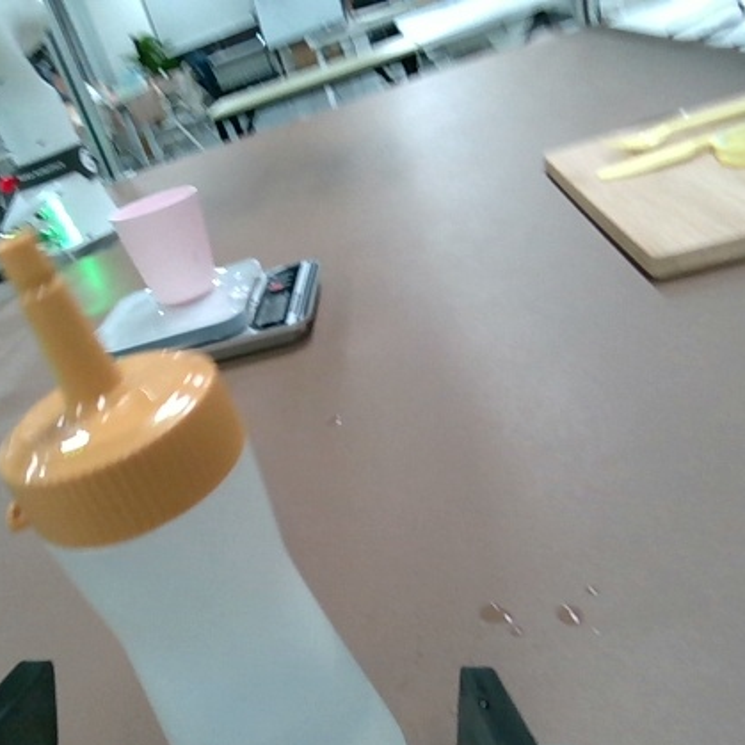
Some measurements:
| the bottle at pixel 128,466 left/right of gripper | left |
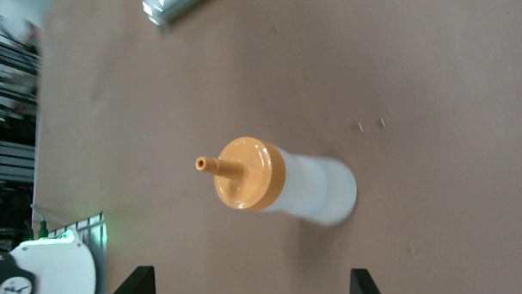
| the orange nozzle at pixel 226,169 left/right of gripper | left |
